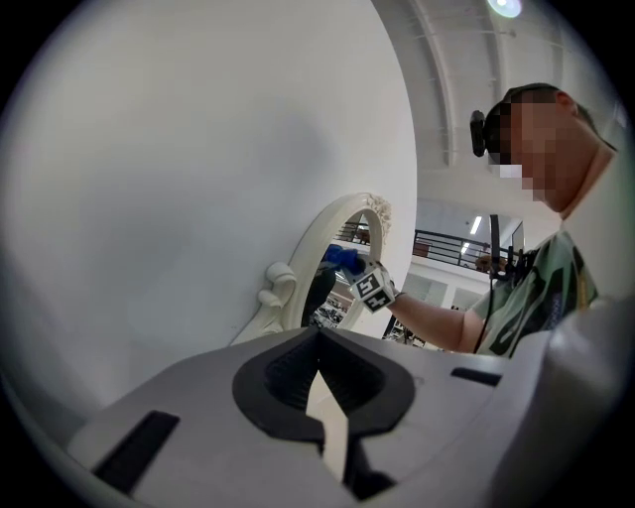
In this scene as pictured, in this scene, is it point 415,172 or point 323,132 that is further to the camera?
point 415,172

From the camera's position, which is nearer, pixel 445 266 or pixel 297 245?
pixel 297 245

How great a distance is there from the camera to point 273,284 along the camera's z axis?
12.54 inches

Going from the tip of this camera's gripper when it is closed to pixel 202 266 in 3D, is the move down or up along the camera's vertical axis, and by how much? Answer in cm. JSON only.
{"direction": "up", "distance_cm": 3.1}

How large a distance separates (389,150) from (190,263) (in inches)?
36.42

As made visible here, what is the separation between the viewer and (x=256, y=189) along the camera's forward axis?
255 millimetres

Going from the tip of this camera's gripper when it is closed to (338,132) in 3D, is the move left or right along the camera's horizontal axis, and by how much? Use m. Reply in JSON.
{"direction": "right", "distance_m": 0.057}

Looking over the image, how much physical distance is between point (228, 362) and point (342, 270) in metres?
0.434

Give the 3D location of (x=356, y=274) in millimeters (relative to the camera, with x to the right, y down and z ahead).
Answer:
(115, 61, 421)

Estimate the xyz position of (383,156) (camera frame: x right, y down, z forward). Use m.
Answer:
(0.317, -0.462, 0.607)

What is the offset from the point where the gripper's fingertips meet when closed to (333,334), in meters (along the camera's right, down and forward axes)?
(0.004, 0.002, -0.016)

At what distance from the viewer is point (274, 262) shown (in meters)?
0.321

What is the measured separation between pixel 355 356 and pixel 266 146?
0.333 meters

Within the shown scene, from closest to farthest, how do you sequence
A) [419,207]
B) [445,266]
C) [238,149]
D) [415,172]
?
[238,149] < [415,172] < [445,266] < [419,207]

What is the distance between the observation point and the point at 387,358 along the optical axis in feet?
0.209

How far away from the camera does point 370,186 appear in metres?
0.562

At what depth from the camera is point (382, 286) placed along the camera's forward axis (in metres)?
0.301

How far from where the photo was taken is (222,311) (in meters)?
0.253

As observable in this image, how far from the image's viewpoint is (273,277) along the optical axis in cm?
30.3

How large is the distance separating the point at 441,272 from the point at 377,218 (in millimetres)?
3751

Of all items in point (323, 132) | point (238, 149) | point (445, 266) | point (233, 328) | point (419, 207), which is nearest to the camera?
point (238, 149)

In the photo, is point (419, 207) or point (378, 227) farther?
point (419, 207)

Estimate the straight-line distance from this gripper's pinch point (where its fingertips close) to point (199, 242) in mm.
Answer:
228

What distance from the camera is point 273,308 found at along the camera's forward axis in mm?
300

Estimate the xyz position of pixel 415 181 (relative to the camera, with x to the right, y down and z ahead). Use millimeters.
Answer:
(983, -721, 1256)

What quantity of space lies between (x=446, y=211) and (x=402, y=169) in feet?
16.915

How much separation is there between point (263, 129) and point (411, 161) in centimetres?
134.1
